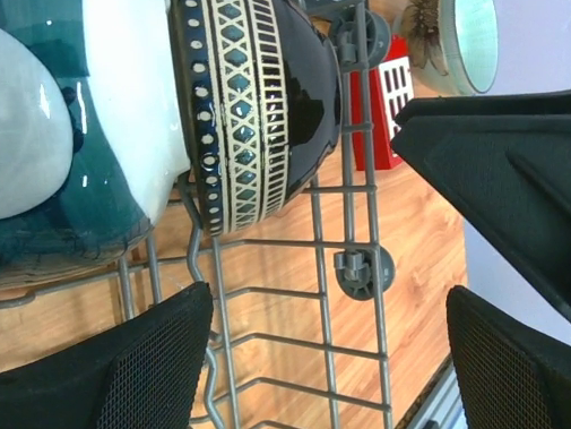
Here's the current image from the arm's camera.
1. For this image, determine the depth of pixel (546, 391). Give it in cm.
7.5
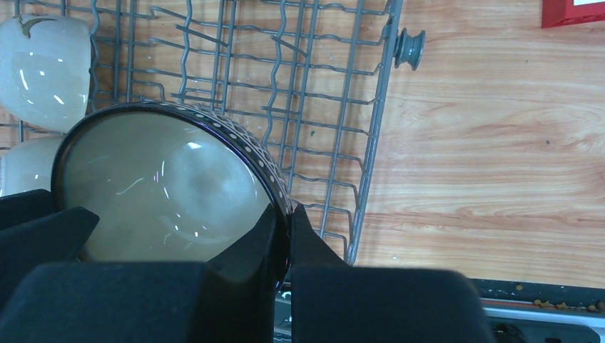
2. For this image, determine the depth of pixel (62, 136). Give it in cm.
31.3
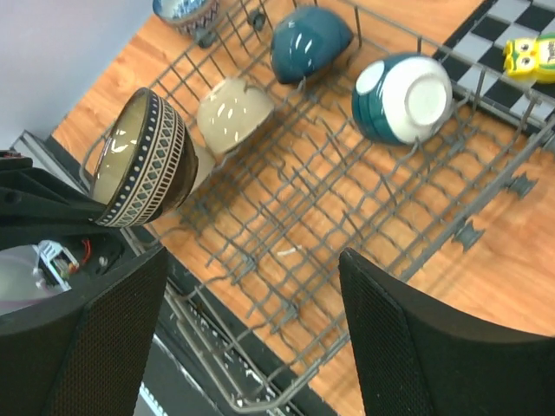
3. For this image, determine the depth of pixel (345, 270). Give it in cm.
13.9
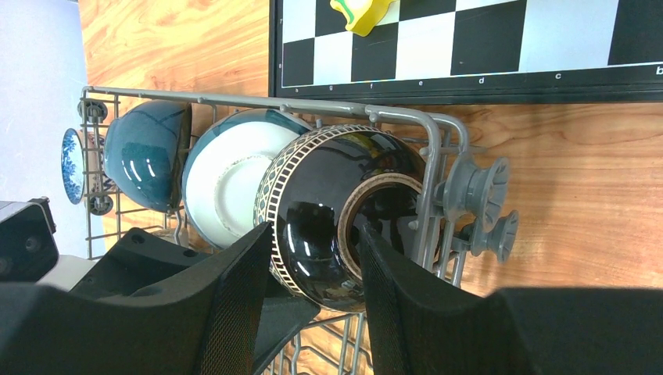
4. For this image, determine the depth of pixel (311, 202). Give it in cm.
15.8
